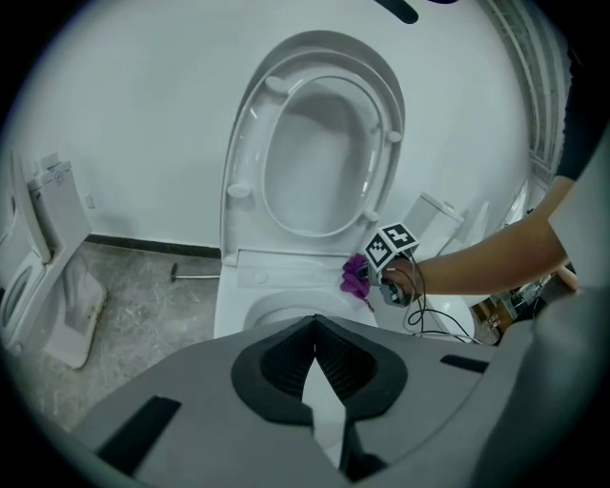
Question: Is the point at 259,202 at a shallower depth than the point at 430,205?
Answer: yes

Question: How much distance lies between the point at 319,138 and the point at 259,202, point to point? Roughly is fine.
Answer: Around 0.19 m, point to point.

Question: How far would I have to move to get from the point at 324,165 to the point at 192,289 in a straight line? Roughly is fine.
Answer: Around 0.86 m, point to point.

